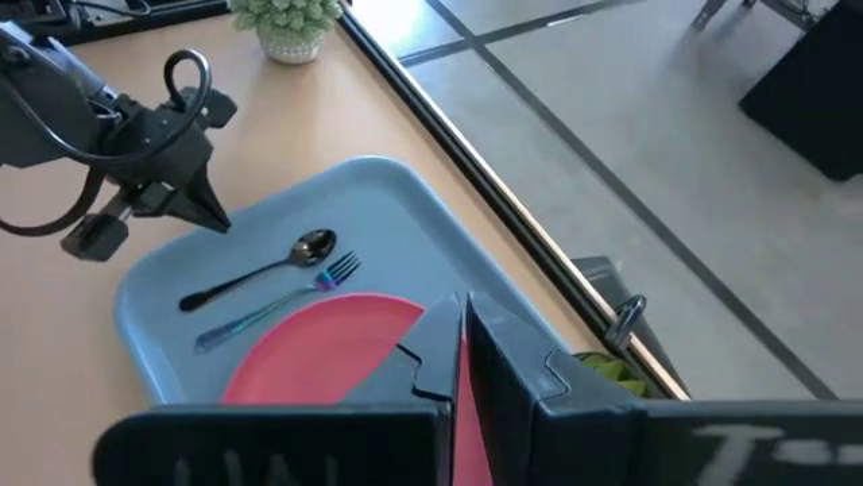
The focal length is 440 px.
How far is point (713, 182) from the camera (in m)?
2.122
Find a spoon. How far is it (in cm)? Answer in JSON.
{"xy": [313, 247], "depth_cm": 50.5}
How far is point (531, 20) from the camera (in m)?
2.584
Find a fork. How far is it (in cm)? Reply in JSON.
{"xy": [333, 276], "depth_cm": 49.5}
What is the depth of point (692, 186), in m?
2.077
